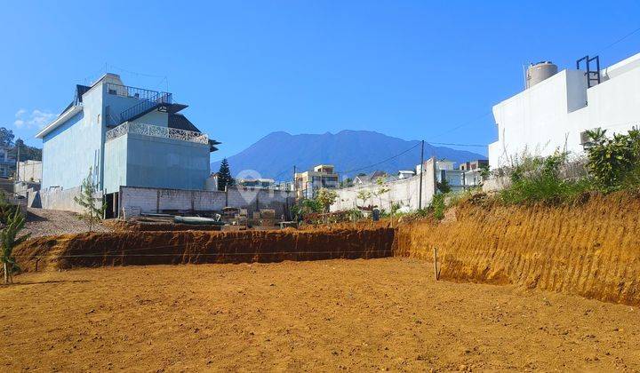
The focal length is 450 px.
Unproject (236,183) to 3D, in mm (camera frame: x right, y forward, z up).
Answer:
(-9062, 48594, 336)

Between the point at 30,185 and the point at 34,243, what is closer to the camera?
the point at 34,243

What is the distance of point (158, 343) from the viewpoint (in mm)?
6602

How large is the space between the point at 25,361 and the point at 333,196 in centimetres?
3050

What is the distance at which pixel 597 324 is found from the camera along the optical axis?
22.8 ft

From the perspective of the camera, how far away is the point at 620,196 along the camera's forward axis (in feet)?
29.4

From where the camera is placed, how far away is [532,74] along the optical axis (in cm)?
2584

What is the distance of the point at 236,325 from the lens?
7.57 metres

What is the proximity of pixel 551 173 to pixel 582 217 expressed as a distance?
5313 mm

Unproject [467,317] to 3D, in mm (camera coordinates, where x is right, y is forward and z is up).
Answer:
(2551, 7812, -2274)

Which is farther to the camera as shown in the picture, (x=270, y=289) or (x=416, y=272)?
(x=416, y=272)

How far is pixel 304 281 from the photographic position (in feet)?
41.2

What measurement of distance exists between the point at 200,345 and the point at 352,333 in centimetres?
228

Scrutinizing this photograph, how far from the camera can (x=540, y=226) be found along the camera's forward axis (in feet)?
33.4

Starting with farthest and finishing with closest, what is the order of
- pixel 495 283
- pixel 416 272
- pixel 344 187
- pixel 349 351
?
pixel 344 187
pixel 416 272
pixel 495 283
pixel 349 351

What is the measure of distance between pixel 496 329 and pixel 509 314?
39.5 inches

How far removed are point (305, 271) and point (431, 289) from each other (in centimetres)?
551

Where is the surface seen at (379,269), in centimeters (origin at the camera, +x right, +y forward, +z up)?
(200, 1525, -281)

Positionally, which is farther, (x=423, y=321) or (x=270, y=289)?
(x=270, y=289)

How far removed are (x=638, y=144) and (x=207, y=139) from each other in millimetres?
26997

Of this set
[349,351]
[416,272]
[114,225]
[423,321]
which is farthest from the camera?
[114,225]

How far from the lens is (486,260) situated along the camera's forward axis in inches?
445

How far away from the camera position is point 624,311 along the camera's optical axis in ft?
24.4
